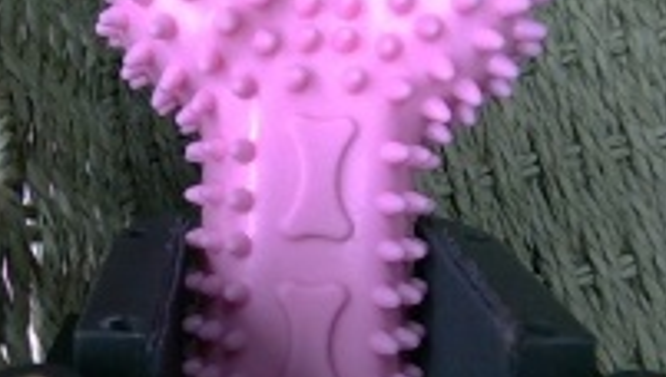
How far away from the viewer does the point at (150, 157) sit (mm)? 176
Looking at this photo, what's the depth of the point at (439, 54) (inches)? 3.3
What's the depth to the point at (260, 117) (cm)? 8.1
